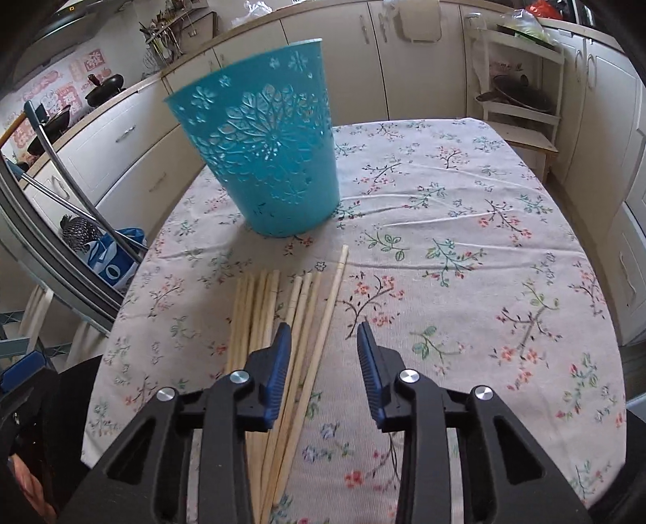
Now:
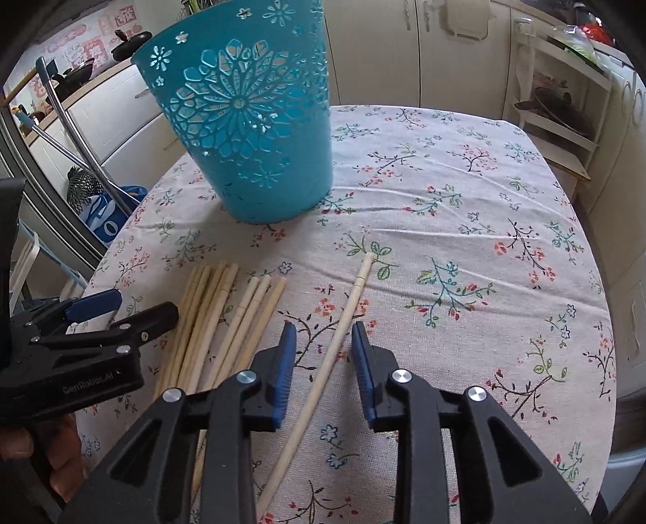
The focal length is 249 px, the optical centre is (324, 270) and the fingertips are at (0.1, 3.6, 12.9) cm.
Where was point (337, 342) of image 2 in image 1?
[378, 311]
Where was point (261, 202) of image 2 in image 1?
[289, 217]
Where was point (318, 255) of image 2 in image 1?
[345, 252]
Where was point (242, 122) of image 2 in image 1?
[275, 151]
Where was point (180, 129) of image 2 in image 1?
[218, 160]
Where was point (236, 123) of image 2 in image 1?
[271, 153]
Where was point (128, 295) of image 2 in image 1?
[170, 317]
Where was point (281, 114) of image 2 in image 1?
[304, 143]
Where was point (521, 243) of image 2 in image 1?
[499, 215]
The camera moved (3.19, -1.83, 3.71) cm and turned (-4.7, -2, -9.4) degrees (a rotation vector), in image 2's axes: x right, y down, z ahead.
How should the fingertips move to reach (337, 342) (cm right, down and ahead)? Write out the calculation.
Same point in image 1: (378, 311)
Lens distortion: small
Without the rotation = (378, 311) rotated by (4.7, 2, 9.4) degrees = (381, 299)
Disparity in x = 381 - 337 = 44 px
Pixels from centre = 381 - 324 = 57 px
Depth = (focal length · move right - pixels from centre · move ahead) / disparity = (249 · 3.19 - 57 · 3.71) / 44 = (794.31 - 211.47) / 44 = 582.84 / 44 = 13.2 cm
Right of the camera ≈ 0.7 cm
Down from the camera ≈ 4.0 cm
From the fingertips = (right, down, depth) - fingertips = (0.7, 4.0, 13.2) - (0.1, 3.6, 12.9) = (0.6, 0.4, 0.3) cm
Between the fingers? yes
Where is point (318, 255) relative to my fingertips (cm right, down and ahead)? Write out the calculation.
Same point in image 1: (345, 252)
Lens distortion: small
Without the rotation = (345, 252) rotated by (4.7, 2, 9.4) degrees = (358, 236)
Disparity in x = 358 - 318 = 40 px
Pixels from centre = 358 - 324 = 34 px
Depth = (focal length · move right - pixels from centre · move ahead) / disparity = (249 · 3.19 - 34 · 3.71) / 40 = (794.31 - 126.14) / 40 = 668.17 / 40 = 16.7 cm
Right of the camera = (x - centre x) · depth / focal length = (318 - 324) · 16.7 / 249 = -0.4 cm
Down from the camera = (y - centre y) · depth / focal length = (255 - 270) · 16.7 / 249 = -1.0 cm
From the fingertips = (right, down, depth) - fingertips = (-0.4, -1.0, 16.7) - (0.1, 3.6, 12.9) = (-0.5, -4.6, 3.8) cm
Between the fingers? no
